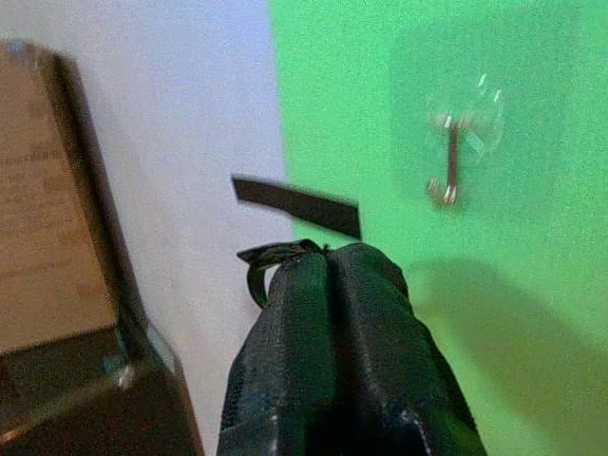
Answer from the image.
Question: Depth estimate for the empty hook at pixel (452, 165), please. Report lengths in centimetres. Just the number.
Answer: 12.7

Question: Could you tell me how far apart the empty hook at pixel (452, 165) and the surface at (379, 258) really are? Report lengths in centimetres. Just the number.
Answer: 4.9

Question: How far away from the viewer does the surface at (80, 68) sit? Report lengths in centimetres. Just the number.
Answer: 54.9

